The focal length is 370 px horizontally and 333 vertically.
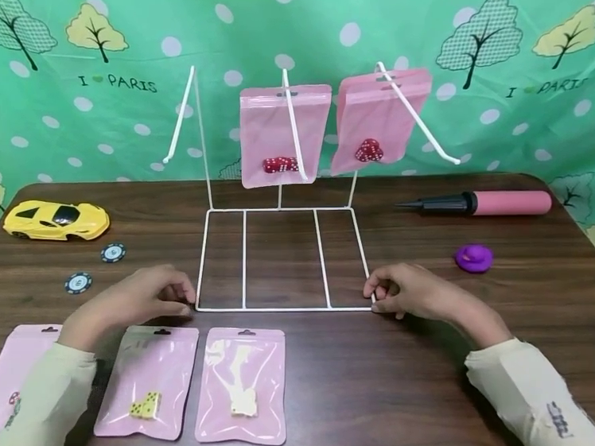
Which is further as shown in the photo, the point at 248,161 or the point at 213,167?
the point at 213,167

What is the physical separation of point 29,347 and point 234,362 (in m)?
0.282

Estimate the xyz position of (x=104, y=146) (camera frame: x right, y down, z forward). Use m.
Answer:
(-0.340, -0.151, 0.615)

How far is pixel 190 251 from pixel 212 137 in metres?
0.213

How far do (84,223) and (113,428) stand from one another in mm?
353

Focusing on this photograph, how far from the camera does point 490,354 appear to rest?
0.409 meters

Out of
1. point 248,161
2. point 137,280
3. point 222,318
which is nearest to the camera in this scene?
point 137,280

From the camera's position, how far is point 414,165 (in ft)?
2.350

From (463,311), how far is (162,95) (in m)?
0.499

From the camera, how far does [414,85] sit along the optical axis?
0.434 m

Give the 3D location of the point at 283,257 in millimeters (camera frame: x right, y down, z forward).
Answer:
(-23, 61, 594)

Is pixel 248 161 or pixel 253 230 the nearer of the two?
pixel 248 161

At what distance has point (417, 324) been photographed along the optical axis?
0.533 meters

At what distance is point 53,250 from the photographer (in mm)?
575

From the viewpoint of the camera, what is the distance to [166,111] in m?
0.552

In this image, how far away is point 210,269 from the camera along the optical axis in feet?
1.874

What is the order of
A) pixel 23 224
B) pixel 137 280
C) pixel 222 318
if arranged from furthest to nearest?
1. pixel 23 224
2. pixel 222 318
3. pixel 137 280

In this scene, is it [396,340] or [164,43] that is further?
[396,340]

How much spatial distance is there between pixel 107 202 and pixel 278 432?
0.514m

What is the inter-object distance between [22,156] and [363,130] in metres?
0.601

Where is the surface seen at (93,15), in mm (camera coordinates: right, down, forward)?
(-249, -283, 420)

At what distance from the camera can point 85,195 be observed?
67.3 cm

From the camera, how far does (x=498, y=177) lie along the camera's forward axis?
2.486 feet
